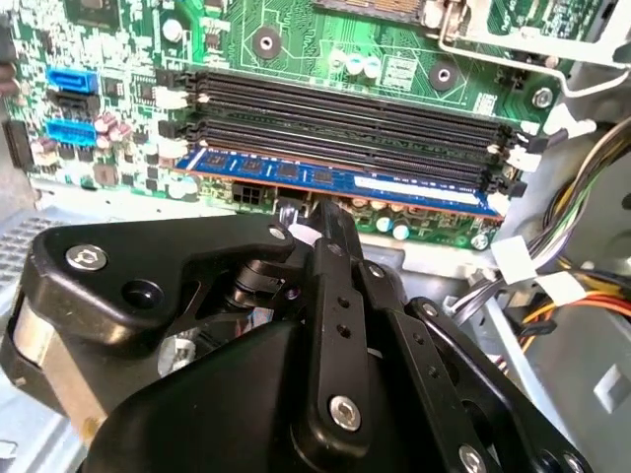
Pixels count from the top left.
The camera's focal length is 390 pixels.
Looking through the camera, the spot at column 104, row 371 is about 64 millimeters away.
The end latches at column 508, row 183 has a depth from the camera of 167 millimeters.
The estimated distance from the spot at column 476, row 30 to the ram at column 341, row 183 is 78 millimeters.
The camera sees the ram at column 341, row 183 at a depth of 163 millimeters.
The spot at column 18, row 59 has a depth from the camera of 170 millimeters.
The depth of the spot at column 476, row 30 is 147 millimeters.
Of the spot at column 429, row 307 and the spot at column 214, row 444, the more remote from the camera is the spot at column 429, row 307.
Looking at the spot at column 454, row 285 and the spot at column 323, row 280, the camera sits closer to the spot at column 323, row 280.
